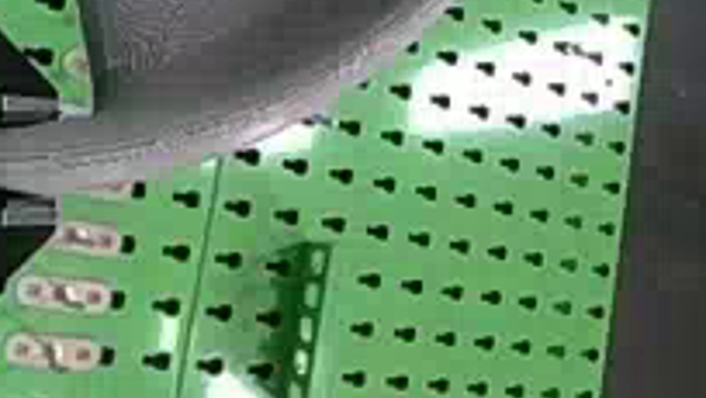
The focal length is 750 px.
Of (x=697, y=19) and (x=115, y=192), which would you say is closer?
(x=115, y=192)

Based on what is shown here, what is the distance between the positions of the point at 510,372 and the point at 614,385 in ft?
0.72

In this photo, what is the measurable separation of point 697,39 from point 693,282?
1.113 ft

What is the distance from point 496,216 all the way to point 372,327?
187 millimetres

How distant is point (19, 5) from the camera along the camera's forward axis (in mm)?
634

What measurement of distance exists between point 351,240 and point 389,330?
0.10 metres

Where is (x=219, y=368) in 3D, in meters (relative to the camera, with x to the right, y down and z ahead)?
(-0.127, 0.161, 0.724)

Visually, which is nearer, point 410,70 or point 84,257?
point 84,257

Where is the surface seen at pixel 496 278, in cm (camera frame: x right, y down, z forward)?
(15.8, 8.7, 83.2)

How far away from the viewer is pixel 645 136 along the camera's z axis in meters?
1.00

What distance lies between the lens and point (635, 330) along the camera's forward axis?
99.7 centimetres

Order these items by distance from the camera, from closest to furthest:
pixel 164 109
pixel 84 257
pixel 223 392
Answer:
pixel 164 109
pixel 84 257
pixel 223 392

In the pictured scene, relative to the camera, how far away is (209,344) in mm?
706

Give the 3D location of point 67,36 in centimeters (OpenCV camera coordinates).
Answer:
(-25.1, -14.3, 64.9)

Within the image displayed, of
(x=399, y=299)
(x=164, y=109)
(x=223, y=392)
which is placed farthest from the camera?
(x=399, y=299)

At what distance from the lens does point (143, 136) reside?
0.453ft

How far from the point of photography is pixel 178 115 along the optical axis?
0.466ft

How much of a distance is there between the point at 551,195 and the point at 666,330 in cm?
31.0

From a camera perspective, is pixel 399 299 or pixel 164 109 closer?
pixel 164 109

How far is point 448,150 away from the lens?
806 millimetres

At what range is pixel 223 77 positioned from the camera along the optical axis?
151 millimetres

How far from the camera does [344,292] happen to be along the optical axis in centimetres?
76.0

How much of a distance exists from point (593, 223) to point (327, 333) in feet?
1.25
